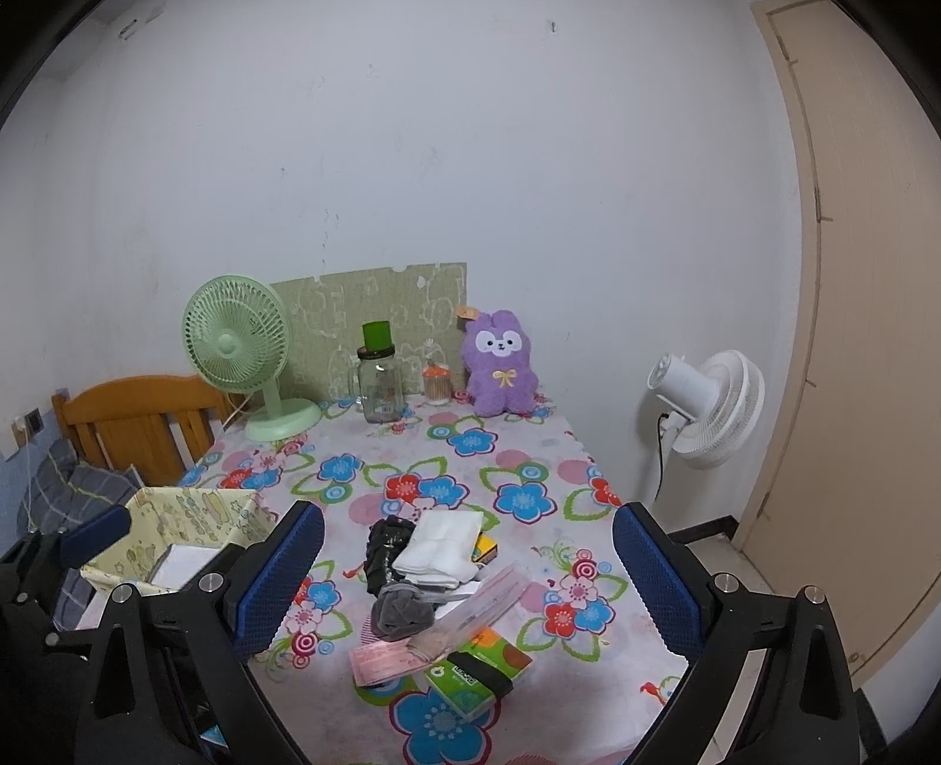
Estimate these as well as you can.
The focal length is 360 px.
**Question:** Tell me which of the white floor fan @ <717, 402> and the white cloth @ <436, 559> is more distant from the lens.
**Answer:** the white floor fan

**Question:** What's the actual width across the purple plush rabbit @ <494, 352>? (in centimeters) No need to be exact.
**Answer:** 12 centimeters

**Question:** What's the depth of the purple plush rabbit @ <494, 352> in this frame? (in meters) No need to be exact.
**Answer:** 0.69 meters

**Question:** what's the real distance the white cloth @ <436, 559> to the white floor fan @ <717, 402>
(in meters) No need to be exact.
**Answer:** 0.68 meters

